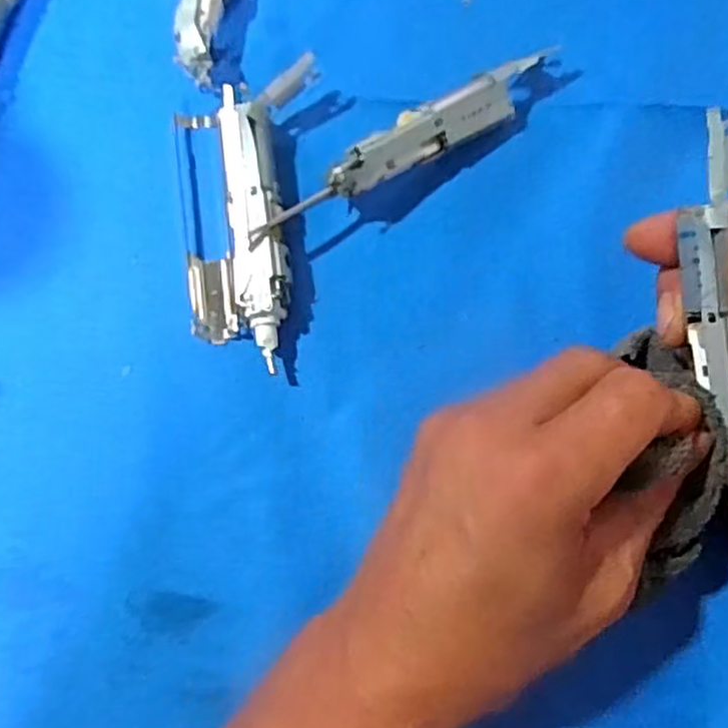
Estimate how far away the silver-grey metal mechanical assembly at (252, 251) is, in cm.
27.9
